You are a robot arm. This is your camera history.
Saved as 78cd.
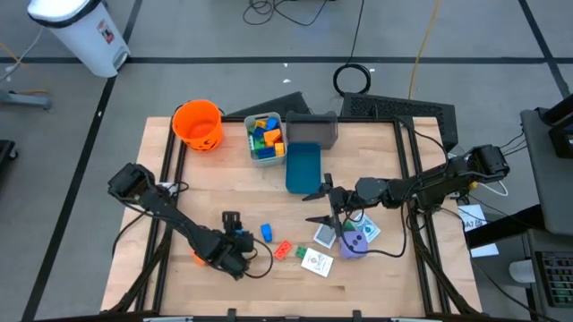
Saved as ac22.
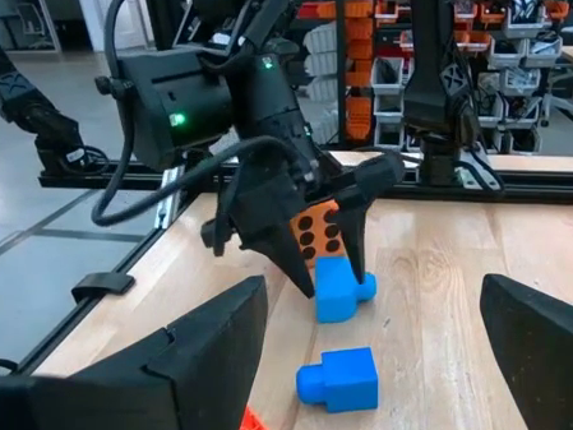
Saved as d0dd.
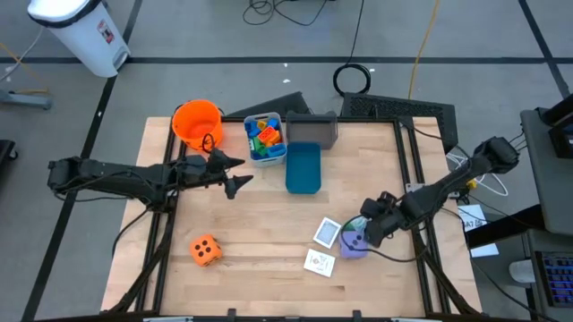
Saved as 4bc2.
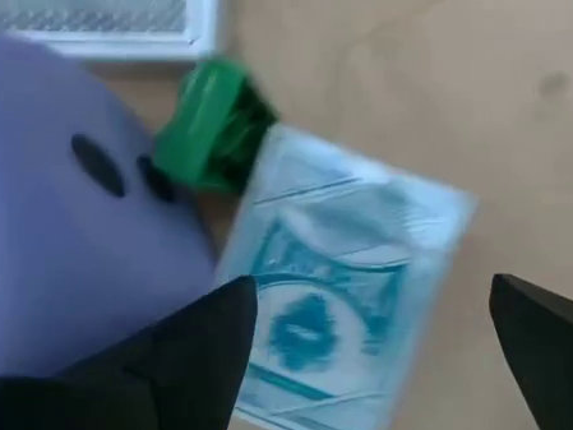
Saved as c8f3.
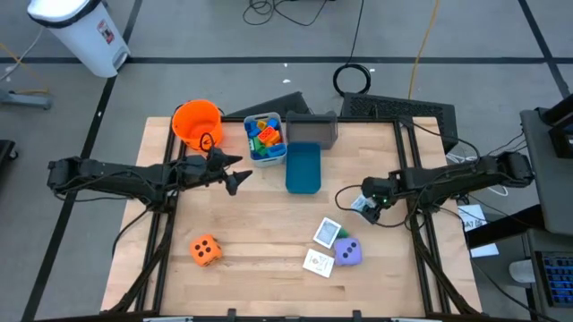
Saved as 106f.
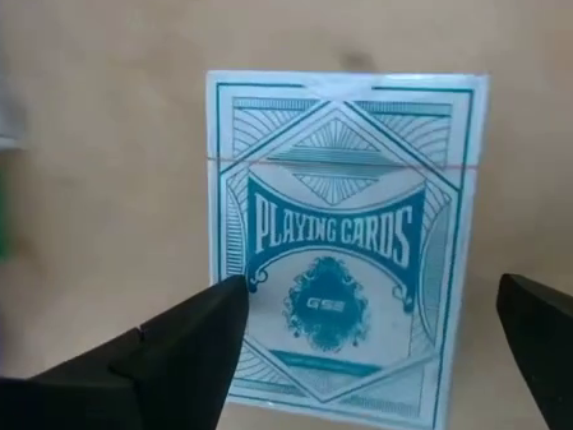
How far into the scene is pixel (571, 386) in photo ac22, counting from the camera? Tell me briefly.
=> Roughly 0.066 meters from the viewpoint.
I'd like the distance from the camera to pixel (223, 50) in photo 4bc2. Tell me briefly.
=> Maybe 0.149 meters.
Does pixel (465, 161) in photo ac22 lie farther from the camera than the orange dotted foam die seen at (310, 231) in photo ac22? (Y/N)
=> Y
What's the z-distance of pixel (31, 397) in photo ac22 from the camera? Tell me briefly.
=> Looks like 0.037 meters.
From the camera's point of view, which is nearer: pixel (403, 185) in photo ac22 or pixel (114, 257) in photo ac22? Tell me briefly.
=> Pretty sure it's pixel (403, 185) in photo ac22.
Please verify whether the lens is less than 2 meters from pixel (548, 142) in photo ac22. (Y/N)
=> N
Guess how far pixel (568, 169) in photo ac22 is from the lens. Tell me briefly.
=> The camera is 0.573 meters from pixel (568, 169) in photo ac22.
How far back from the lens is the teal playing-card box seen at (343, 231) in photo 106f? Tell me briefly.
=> Depth: 0.099 meters.
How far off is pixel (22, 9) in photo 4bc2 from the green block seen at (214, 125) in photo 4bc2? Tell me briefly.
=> Looks like 0.087 meters.
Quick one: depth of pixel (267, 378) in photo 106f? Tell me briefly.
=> 0.111 meters, roughly.
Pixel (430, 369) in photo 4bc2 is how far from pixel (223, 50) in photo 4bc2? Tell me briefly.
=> About 0.131 meters.
